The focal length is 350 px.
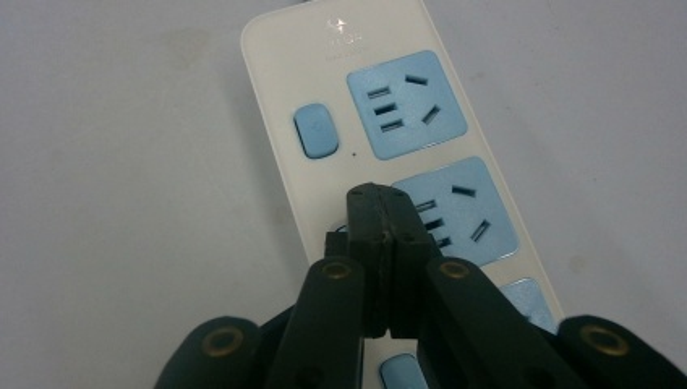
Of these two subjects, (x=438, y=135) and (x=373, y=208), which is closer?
(x=373, y=208)

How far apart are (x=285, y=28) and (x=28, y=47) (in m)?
0.119

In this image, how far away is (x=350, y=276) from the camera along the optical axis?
2.67 inches

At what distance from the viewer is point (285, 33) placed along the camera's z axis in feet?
0.409

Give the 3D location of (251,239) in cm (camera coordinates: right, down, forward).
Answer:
(-3.5, 1.8, 13.7)

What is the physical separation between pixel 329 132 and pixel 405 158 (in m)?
0.026

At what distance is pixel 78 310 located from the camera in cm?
13.0

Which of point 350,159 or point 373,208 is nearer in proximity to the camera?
point 373,208

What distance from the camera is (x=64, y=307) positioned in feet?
0.427

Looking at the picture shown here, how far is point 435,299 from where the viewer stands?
0.065 m

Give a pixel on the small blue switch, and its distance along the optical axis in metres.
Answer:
[316,128], 0.116 metres

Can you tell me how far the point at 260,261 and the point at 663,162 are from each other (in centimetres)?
17.4

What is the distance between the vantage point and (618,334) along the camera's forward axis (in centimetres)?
5.6

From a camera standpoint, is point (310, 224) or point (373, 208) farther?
point (310, 224)

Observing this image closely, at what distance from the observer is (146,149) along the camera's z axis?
144 mm

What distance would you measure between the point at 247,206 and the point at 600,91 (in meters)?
0.161

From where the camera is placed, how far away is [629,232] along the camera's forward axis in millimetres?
142

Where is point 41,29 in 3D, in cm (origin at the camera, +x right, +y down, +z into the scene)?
(-13.2, -7.2, 15.4)
